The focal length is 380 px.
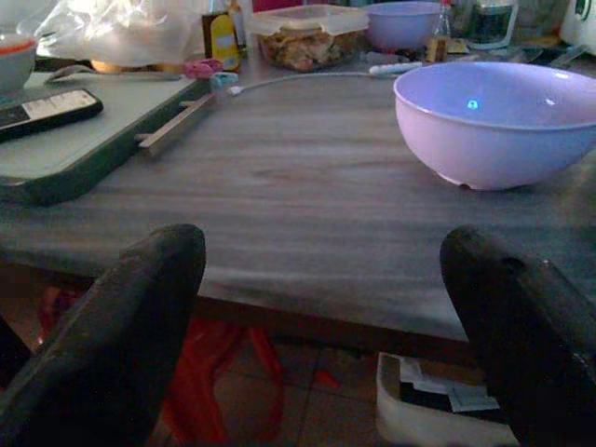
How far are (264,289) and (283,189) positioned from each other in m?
0.092

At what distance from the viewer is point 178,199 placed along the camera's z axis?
10.34 inches

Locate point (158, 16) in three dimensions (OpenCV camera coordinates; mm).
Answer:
(-171, -249, 447)

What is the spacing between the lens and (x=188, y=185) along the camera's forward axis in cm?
27.7

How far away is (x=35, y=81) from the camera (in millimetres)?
461

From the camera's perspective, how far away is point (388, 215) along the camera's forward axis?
23.7cm

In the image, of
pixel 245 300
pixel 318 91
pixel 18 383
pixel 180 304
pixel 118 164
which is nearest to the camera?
pixel 18 383

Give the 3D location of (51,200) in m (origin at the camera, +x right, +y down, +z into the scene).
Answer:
(-0.176, -0.017, 0.264)

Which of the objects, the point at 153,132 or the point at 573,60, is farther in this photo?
the point at 573,60

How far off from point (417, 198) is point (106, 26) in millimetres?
429

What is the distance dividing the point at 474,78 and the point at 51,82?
474 millimetres

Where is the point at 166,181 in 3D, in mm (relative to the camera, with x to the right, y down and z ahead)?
(-103, -33, 285)

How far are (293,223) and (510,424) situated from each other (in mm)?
173

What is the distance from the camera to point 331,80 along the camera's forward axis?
469 mm

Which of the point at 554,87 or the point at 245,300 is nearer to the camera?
the point at 245,300

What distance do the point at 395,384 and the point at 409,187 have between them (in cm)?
44.9

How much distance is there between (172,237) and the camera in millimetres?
85

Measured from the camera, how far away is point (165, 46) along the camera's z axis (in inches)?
18.19

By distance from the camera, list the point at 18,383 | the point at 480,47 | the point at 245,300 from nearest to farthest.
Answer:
1. the point at 18,383
2. the point at 245,300
3. the point at 480,47

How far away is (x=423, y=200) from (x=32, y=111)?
353 millimetres

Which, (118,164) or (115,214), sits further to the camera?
(118,164)

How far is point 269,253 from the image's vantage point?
0.214m

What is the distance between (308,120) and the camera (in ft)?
1.200
